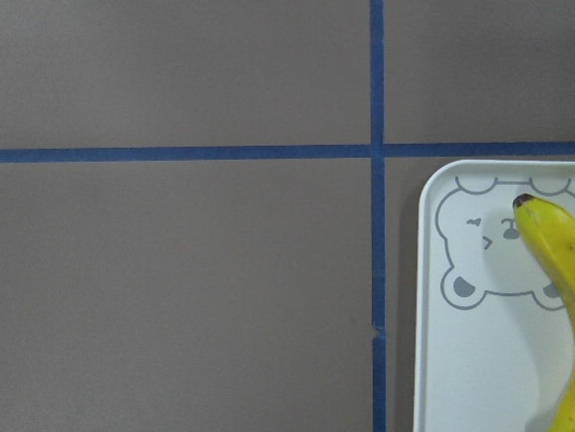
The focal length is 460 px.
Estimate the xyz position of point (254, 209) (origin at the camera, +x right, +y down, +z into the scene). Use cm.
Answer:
(-2.5, -0.5, 34.5)

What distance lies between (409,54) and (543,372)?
258 millimetres

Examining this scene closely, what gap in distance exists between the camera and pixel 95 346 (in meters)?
0.35

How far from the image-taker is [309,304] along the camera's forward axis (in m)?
0.35

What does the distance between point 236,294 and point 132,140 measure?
0.14 meters

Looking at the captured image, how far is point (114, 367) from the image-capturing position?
0.35 m

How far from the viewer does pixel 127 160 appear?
34.5 cm

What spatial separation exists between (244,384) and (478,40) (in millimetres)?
308

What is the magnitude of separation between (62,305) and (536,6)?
416 mm

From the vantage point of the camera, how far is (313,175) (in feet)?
1.13

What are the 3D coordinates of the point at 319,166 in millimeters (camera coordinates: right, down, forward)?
(24, -37, 344)

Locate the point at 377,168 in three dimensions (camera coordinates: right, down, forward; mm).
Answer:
(66, -35, 344)

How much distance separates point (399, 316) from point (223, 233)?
0.14m

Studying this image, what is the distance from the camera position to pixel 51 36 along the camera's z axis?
1.127 feet

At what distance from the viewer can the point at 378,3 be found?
1.118 feet

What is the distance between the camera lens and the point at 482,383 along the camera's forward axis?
1.133ft

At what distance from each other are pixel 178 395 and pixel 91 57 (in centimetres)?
26.0

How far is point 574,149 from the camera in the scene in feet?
1.12
